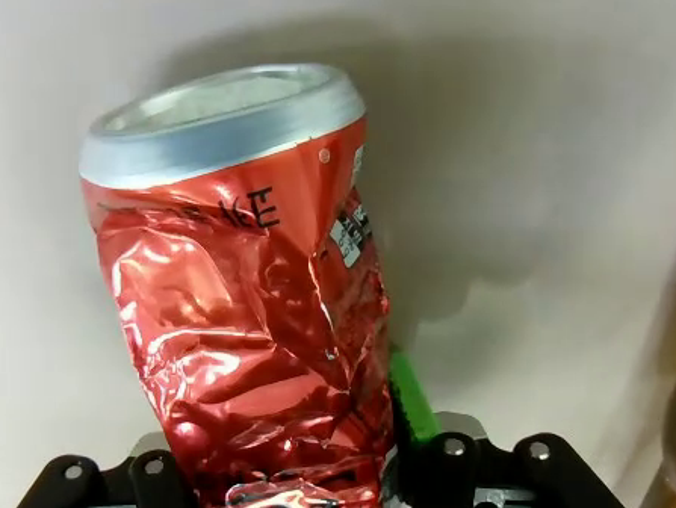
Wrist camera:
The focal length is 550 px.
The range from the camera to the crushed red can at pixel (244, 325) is 90 mm.
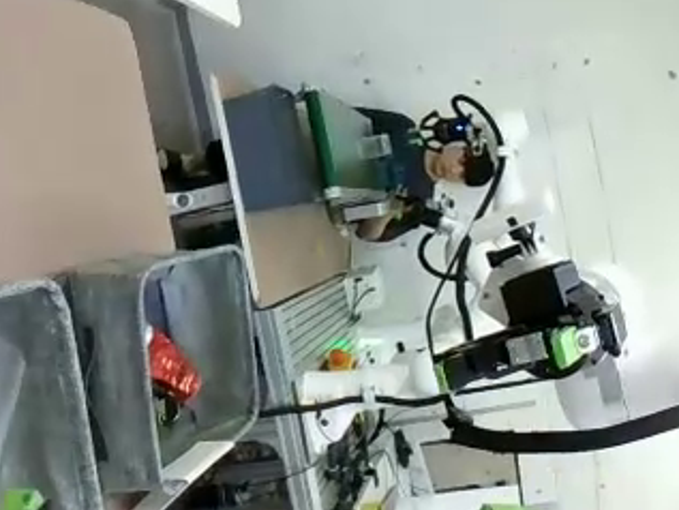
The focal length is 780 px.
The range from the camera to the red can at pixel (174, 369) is 836 mm.
